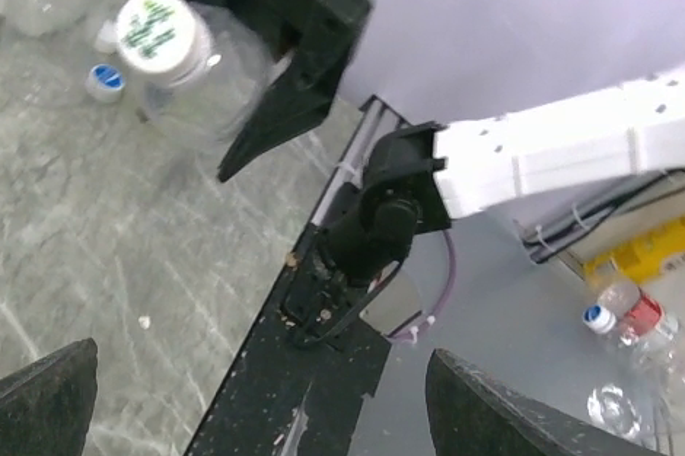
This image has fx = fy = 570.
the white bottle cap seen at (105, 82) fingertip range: 41.9 cm.
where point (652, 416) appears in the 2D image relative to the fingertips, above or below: Below.
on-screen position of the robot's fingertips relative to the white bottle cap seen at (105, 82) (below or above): Below.
